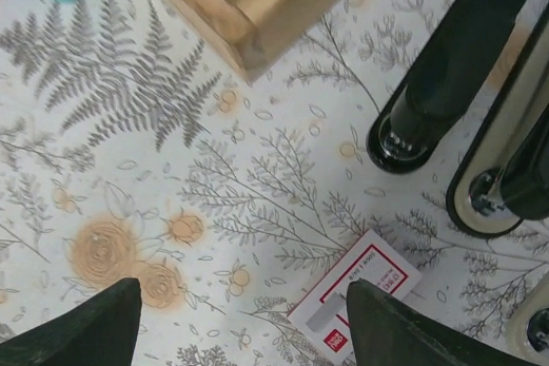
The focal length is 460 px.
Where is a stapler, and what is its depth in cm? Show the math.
Pixel: (444, 79)
Edges: (424, 47), (481, 85)
Apparent span = √((481 - 424)² + (85 - 47)²) = 69 px
Physical span ≈ 3.0 cm
Depth = focal length × physical span / apparent span = 460 × 3.0 / 69 = 20.0 cm
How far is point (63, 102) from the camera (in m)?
0.294
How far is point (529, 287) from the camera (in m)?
0.248
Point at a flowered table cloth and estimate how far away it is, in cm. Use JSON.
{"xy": [105, 165], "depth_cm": 28.8}
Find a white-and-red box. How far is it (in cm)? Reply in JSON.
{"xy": [373, 264], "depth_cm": 25.0}
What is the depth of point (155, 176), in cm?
28.3
